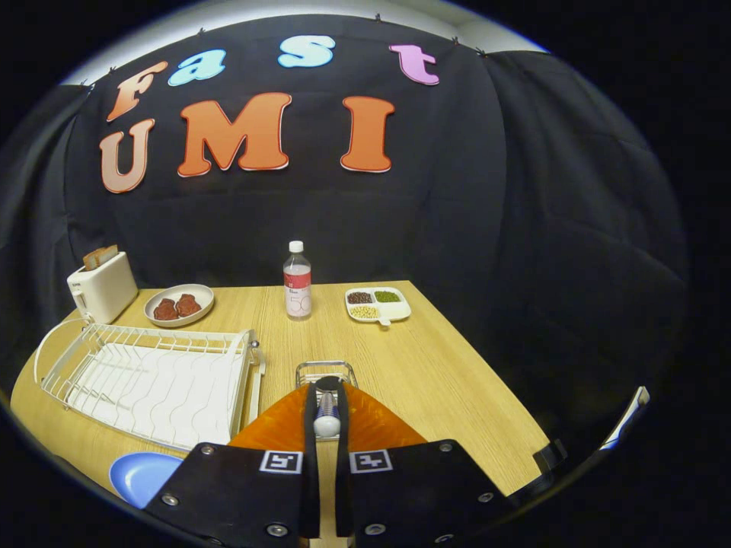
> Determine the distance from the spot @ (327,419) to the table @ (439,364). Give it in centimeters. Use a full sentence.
From the spot @ (327,419) to the table @ (439,364) it is 37.5 centimeters.
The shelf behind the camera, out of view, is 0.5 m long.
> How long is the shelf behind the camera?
0.5 m
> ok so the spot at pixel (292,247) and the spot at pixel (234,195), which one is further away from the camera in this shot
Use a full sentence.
For the spot at pixel (292,247) versus the spot at pixel (234,195), the deeper object is the spot at pixel (234,195).
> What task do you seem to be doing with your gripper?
Handling a small item over a wire rack
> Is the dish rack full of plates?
No, it's empty.
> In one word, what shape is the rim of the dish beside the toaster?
Round
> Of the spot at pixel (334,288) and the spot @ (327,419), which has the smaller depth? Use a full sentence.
Between the spot at pixel (334,288) and the spot @ (327,419), the one more in the foreground is the spot @ (327,419).
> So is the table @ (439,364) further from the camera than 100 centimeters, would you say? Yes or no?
No.
